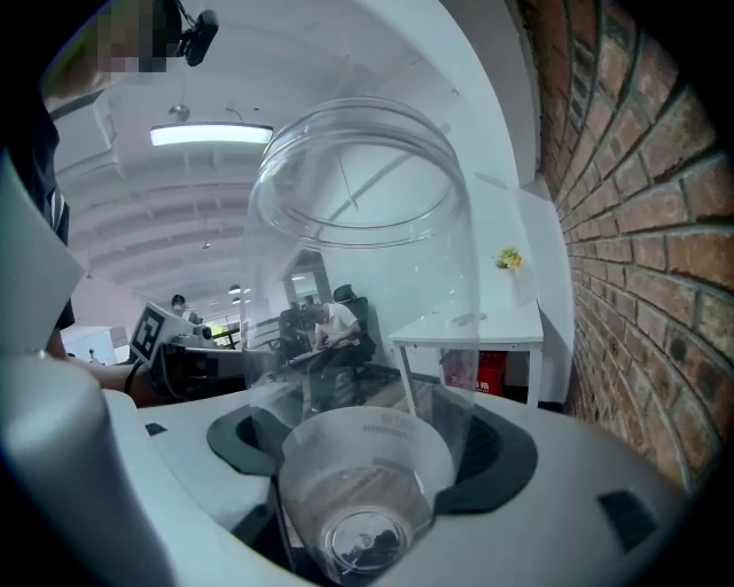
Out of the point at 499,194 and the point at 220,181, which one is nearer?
the point at 499,194

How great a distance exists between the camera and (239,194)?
2672mm

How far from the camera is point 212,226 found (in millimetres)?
2967

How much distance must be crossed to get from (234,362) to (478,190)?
1.43 m

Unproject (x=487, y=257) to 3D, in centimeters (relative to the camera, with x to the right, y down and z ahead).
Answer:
(80.3, -24.6, 101.3)

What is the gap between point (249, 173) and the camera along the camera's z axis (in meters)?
2.40

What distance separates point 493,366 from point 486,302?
0.46 meters

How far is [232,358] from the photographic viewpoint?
0.483 feet

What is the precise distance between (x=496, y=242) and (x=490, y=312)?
0.46 metres

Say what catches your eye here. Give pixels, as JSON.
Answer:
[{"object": "cup", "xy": [361, 288]}]

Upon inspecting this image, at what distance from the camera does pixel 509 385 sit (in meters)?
0.86

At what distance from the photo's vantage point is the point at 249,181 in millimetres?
2549

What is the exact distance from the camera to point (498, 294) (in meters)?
0.97

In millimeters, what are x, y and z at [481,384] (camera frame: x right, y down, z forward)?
(647, 518, 822)

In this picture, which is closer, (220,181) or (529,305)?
(529,305)

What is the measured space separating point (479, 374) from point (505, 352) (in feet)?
0.67

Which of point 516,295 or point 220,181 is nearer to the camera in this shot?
point 516,295

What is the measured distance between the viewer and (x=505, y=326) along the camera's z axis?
671 millimetres
